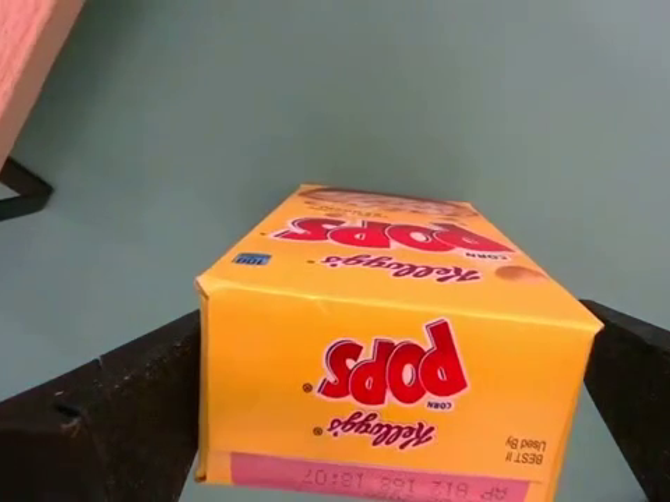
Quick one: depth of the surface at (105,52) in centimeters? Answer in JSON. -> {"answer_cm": 18.9}
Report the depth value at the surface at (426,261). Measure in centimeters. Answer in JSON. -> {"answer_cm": 9.9}
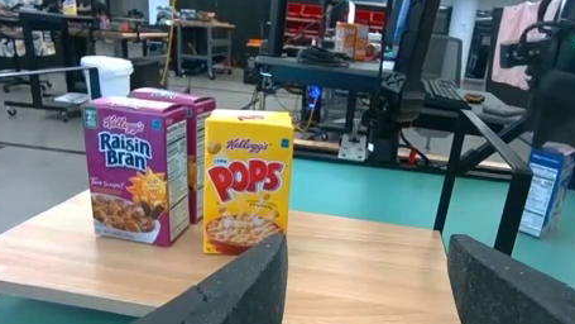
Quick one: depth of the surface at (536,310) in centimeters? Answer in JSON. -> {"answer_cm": 6.2}
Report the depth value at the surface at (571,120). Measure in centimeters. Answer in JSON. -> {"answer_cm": 59.0}
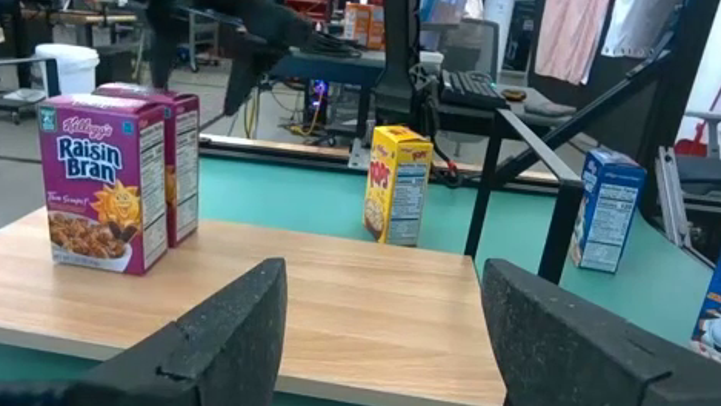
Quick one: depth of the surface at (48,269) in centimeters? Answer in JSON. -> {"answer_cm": 35.4}
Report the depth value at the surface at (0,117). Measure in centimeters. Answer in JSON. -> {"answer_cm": 305.5}
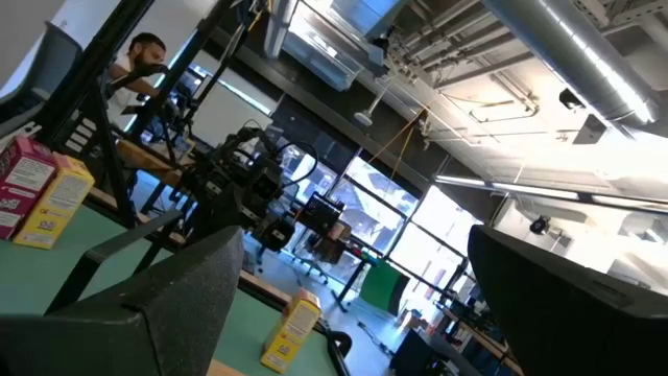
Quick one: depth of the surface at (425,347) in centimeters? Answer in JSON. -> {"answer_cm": 283.3}
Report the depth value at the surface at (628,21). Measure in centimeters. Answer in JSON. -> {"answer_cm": 206.7}
